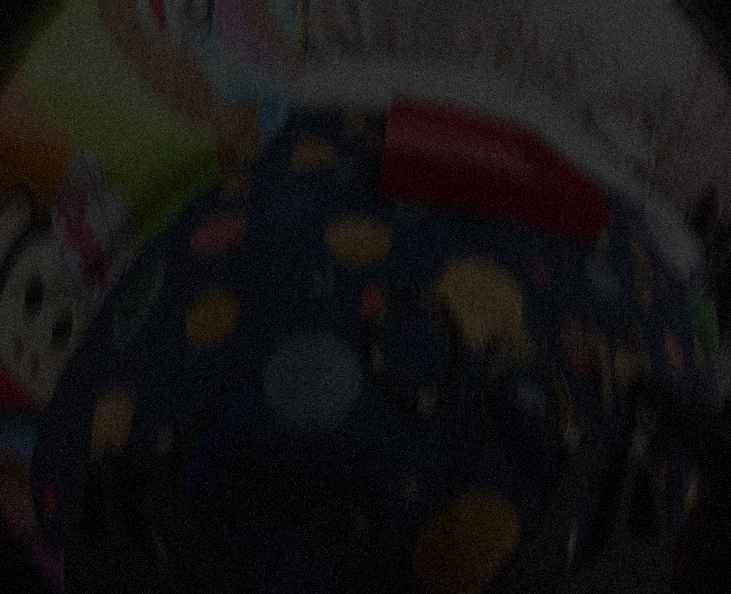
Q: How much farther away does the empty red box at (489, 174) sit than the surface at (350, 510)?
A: About 11 centimeters further away.
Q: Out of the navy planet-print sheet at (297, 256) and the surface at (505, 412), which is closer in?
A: That would be the surface at (505, 412).
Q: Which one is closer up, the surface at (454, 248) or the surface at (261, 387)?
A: The surface at (261, 387).
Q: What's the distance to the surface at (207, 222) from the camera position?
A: The surface at (207, 222) sits about 20 centimeters away.
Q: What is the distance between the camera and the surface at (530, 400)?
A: The surface at (530, 400) sits about 13 centimeters away.
